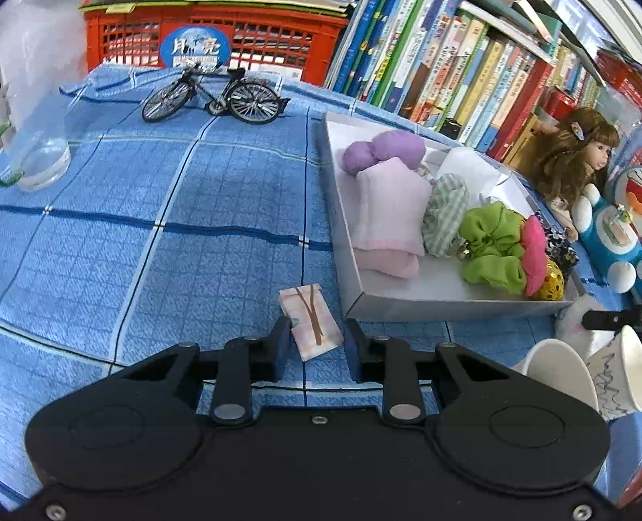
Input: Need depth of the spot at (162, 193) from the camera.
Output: It's about 8.4 inches away.
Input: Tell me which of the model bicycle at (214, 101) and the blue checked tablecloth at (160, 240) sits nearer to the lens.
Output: The blue checked tablecloth is closest.
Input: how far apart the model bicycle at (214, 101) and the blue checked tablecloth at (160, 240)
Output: About 8.1 inches.
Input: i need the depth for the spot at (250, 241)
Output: Its depth is about 8.1 inches.
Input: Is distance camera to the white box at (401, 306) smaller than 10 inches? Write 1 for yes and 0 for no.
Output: 1
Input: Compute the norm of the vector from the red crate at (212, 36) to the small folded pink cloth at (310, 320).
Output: About 14.9 inches, straight-line.
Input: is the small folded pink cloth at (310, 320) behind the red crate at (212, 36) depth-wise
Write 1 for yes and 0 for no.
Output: 0
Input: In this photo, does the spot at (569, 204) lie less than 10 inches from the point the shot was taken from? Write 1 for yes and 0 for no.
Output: 0
